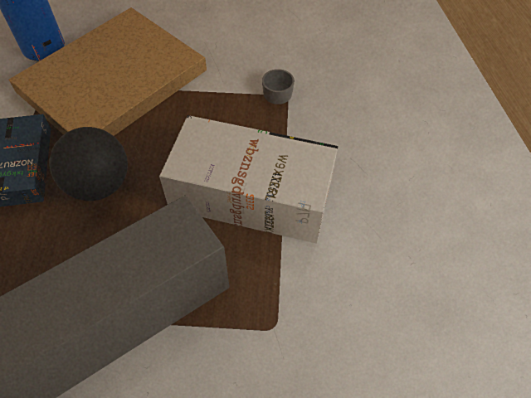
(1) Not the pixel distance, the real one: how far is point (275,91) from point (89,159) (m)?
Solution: 0.224 m.
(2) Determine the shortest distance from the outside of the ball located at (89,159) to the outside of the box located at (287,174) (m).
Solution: 0.045 m.
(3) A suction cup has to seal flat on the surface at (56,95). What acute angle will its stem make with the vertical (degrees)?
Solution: 0 degrees.
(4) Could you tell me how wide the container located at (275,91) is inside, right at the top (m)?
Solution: 0.033 m.
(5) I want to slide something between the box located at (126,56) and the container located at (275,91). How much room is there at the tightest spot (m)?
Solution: 0.077 m.
